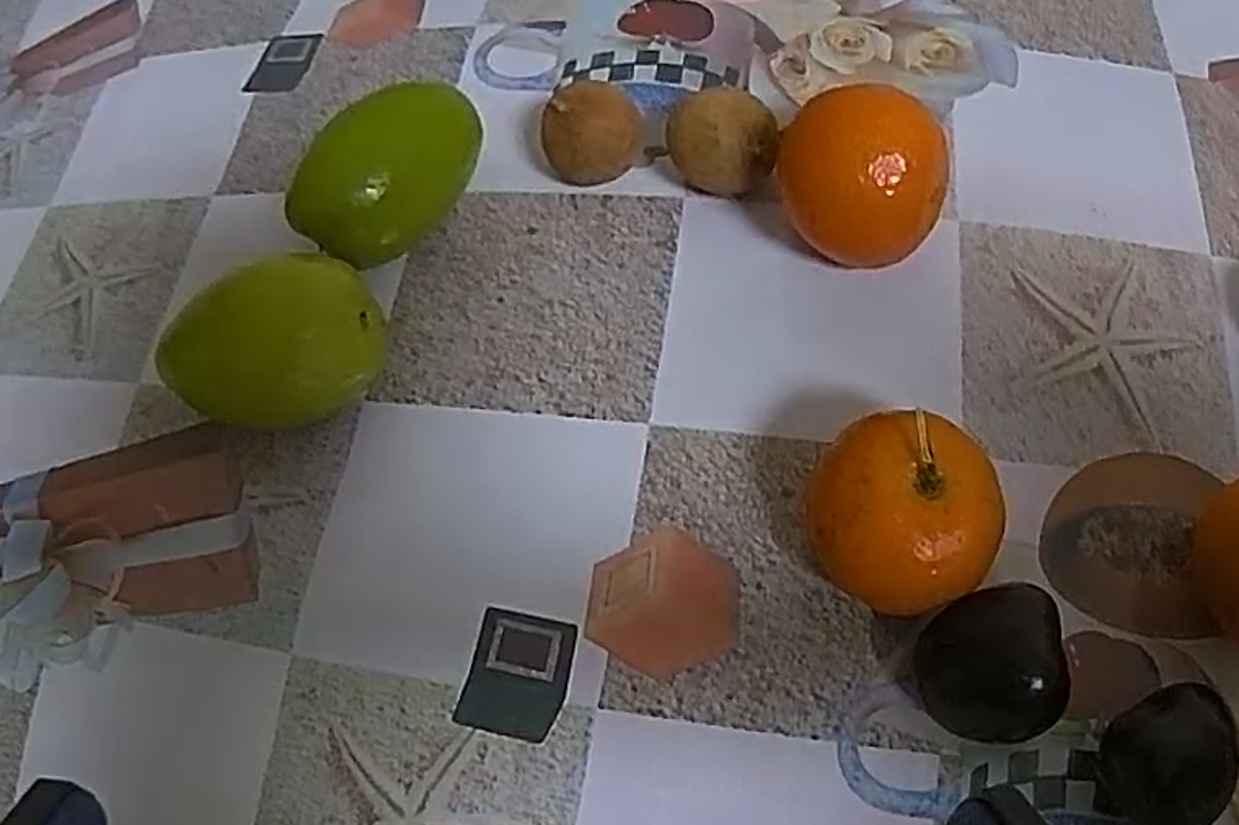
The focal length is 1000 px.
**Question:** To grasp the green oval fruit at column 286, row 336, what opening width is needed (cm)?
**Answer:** 4.7 centimeters

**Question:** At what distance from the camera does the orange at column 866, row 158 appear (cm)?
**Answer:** 18.7 centimeters

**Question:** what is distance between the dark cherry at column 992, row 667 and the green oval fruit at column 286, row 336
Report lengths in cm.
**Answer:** 15.1 centimeters

